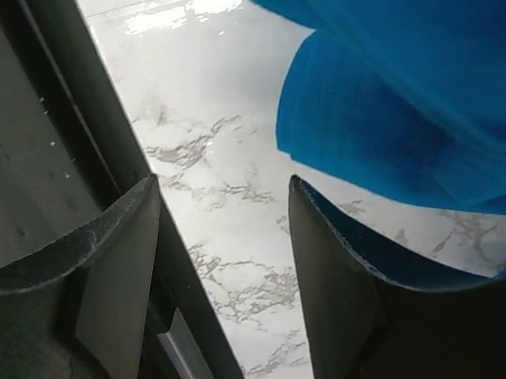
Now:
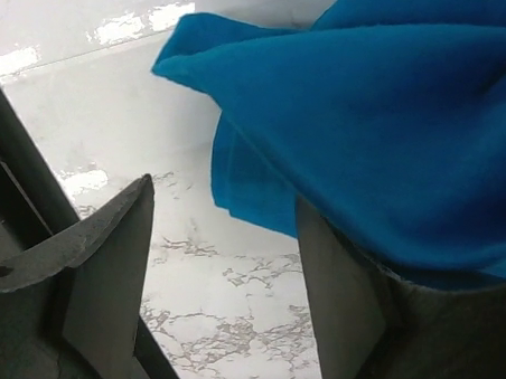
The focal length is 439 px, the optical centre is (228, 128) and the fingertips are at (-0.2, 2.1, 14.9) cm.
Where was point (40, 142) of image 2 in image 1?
[119, 81]
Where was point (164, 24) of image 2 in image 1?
out of view
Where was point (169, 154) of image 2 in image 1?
[238, 98]
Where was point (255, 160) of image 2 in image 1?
[324, 101]
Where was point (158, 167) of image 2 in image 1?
[226, 110]
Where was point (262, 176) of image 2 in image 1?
[326, 118]
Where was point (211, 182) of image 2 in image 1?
[276, 125]
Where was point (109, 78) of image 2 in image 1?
[190, 20]
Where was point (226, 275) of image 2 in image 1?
[280, 223]
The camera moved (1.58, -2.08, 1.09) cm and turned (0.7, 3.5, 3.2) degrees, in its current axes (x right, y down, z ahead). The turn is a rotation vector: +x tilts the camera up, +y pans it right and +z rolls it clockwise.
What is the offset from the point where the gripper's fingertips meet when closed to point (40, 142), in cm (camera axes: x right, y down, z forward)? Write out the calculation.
Match in image 1: (119, 81)
Lens distortion: small
Without the rotation = (119, 81) rotated by (-0.7, -3.5, -3.2) degrees = (88, 93)
Shift in y = 93 - 142 = -49 px
Pixels from centre = 93 - 128 = -35 px
Depth = (focal length × move down - pixels from centre × move ahead) / shift = (439 × (-2.08) - (-35) × 1.09) / (-49) = (-913.12 - (-38.15)) / (-49) = -874.97 / (-49) = 17.9 cm
Right of the camera = (x - centre x) × depth / focal length = (40 - 228) × 17.9 / 439 = -7.7 cm
Down from the camera = (y - centre y) × depth / focal length = (142 - 128) × 17.9 / 439 = 0.6 cm
Offset = (right, down, depth) - fingertips = (-7.7, 0.6, 17.9) - (-0.2, 2.1, 14.9) = (-7.5, -1.5, 3.0) cm
Between the fingers? no
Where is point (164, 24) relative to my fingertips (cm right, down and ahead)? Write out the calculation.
Match in image 1: out of view, so can't triangulate
Depth ≈ 14.5 cm
Right of the camera = (x - centre x) × depth / focal length = (164 - 228) × 14.5 / 439 = -2.1 cm
Down from the camera = (y - centre y) × depth / focal length = (24 - 128) × 14.5 / 439 = -3.4 cm
Offset = (right, down, depth) - fingertips = (-2.1, -3.4, 14.5) - (-0.2, 2.1, 14.9) = (-1.9, -5.5, -0.4) cm
Between the fingers? no
